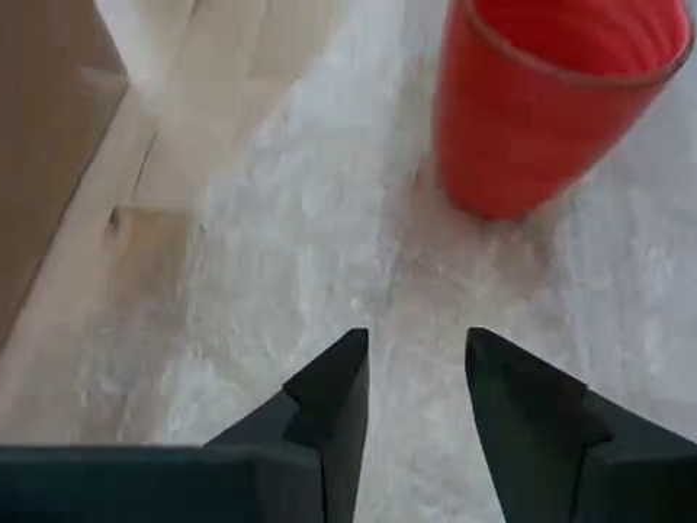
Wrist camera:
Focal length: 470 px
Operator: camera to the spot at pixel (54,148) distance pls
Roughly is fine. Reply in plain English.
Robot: Around 0.22 meters.
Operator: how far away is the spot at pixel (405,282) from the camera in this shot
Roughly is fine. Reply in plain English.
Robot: Its depth is about 0.23 meters.
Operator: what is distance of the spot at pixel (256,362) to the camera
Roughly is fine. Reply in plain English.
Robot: Depth: 0.21 meters.
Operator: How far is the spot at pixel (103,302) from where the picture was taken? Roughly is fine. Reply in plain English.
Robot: 0.22 meters, roughly.
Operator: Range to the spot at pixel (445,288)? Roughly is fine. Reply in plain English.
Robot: 0.23 meters from the camera.
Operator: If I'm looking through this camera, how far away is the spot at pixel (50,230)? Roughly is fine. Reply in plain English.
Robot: The spot at pixel (50,230) sits about 0.23 meters away.
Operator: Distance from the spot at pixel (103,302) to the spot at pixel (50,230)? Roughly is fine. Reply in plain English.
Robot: Around 0.05 meters, point to point.
